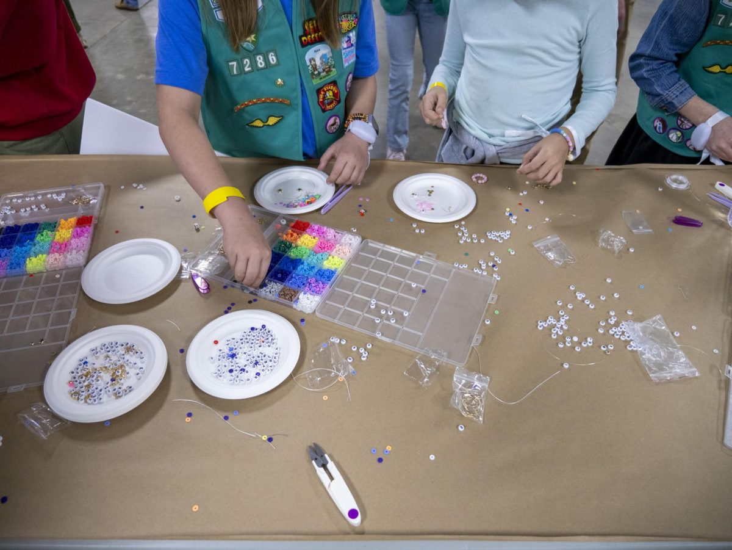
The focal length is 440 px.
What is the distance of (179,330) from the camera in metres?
0.86

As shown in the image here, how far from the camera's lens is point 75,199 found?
1.12 meters

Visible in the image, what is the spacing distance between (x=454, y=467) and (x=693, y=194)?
98cm

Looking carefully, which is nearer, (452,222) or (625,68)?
(452,222)

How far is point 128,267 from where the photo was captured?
0.98 meters

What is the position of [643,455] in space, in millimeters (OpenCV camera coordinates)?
(440, 285, 701)

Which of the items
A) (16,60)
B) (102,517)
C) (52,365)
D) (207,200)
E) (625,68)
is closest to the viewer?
(102,517)

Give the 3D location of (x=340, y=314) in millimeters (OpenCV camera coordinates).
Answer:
(-51, 78, 884)

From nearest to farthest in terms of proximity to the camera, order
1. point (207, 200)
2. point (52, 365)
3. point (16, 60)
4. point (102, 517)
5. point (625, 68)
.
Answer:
1. point (102, 517)
2. point (52, 365)
3. point (207, 200)
4. point (16, 60)
5. point (625, 68)

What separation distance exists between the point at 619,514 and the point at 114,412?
2.60ft

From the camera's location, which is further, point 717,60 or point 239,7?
point 717,60

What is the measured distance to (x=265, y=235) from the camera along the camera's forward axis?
3.35 ft

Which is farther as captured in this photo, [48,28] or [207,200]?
[48,28]

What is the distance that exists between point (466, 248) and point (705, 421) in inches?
20.9

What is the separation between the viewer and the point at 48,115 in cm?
136

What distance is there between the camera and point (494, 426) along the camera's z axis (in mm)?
730

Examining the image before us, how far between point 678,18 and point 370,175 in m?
0.97

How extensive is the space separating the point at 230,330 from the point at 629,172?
1097 mm

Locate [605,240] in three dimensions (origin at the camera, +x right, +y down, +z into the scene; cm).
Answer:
(56, -8, 103)

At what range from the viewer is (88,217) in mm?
1075

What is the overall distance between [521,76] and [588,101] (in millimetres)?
200

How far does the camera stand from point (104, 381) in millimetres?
771

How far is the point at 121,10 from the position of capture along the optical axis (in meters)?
4.57
